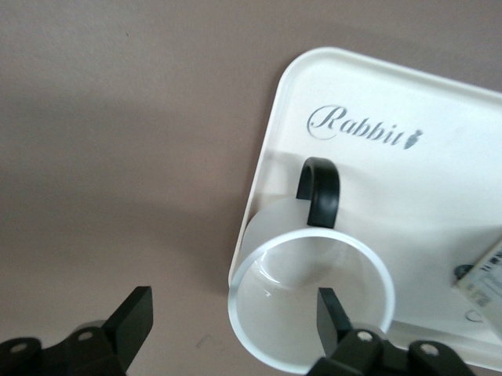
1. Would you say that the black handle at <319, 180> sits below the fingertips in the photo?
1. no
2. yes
1.
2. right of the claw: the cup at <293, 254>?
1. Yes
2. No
1.
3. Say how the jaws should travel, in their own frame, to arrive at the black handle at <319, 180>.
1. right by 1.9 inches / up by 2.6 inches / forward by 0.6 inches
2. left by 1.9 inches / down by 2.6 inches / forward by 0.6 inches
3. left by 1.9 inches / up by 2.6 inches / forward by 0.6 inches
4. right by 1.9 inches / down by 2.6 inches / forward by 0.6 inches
1.
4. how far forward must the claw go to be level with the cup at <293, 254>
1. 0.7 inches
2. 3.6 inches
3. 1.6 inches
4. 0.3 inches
2.
